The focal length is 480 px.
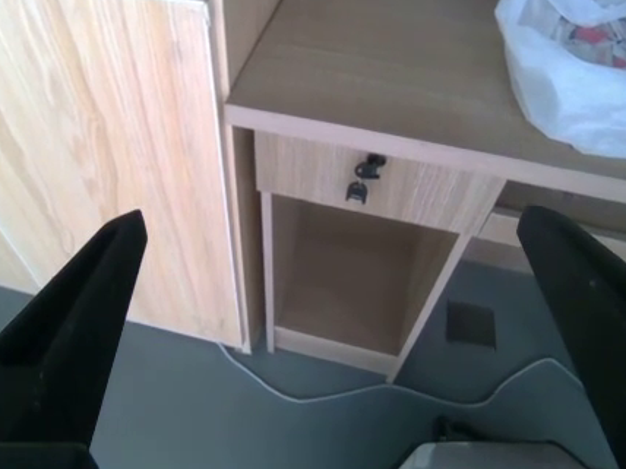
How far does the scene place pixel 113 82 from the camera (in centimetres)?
54.0

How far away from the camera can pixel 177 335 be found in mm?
1116

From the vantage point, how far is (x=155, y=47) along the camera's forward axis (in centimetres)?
49.7

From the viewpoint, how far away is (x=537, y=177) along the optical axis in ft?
1.723

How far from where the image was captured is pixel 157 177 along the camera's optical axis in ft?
2.132

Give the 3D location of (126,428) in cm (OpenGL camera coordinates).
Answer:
(-39.5, -41.2, -97.8)

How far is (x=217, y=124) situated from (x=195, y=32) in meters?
0.111

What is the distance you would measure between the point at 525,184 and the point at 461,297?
661 millimetres

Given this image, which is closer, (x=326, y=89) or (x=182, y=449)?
(x=326, y=89)

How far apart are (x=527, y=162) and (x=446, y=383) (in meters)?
0.710

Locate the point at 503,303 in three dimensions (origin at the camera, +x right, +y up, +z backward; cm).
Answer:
(47.0, -17.3, -121.3)

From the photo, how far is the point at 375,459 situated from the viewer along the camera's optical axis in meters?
0.985

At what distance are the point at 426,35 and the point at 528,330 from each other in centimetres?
80.8

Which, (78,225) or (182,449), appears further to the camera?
(182,449)

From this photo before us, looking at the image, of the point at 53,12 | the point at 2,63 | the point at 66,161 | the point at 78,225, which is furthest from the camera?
the point at 78,225

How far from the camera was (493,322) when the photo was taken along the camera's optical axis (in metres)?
1.176

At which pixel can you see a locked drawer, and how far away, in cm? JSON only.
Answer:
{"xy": [366, 178], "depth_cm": 59.0}

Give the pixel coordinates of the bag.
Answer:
[615,59]

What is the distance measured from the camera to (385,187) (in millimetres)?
597
